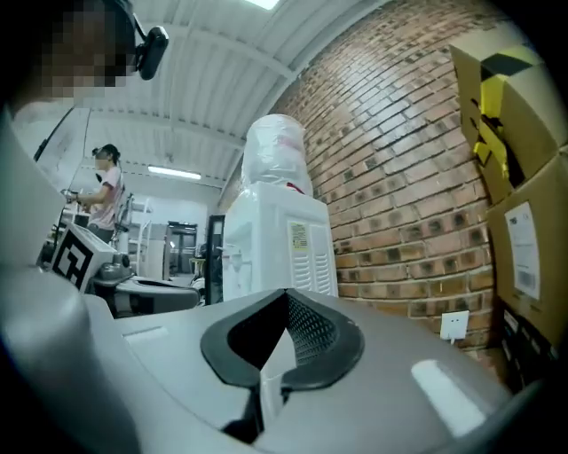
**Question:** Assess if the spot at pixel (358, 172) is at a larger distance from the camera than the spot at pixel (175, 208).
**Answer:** no

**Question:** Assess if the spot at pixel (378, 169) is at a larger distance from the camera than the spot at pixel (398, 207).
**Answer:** yes

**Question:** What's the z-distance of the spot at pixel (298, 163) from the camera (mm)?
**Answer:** 454

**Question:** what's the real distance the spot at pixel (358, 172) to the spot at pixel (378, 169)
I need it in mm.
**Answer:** 90

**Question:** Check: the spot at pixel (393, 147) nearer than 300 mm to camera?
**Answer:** no

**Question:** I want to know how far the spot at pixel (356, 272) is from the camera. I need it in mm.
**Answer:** 479

